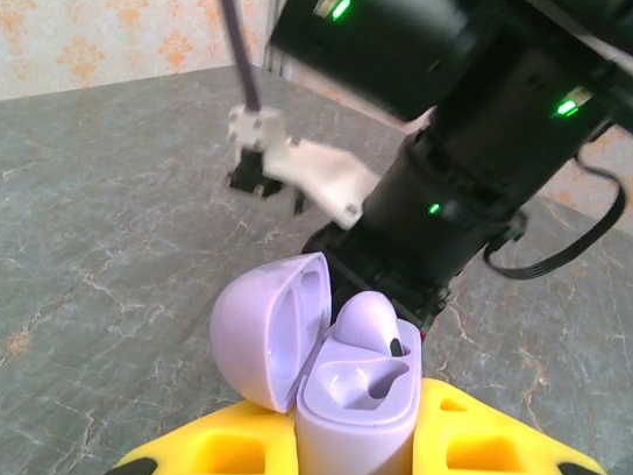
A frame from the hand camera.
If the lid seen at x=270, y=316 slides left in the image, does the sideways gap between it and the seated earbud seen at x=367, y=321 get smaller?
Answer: no
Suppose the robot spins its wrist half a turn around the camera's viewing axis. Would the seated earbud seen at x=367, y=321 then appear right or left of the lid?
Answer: left
